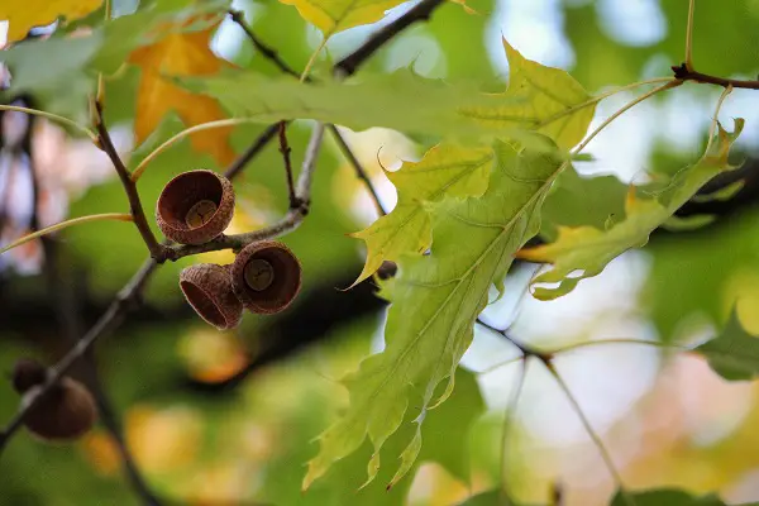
Input: Could you tell me the width of the brown acorn cap located at (195, 206)?
Output: 1.6 centimetres
Input: Work out which of the green oak leaf located at (418, 104) and the brown acorn cap located at (195, 206) is closer to the camera.
A) the green oak leaf
B) the brown acorn cap
Output: A
Input: Measure the green oak leaf located at (418, 104) to the brown acorn cap located at (195, 206), straight line.
A) 9.0 centimetres
B) 13.6 centimetres
Output: A
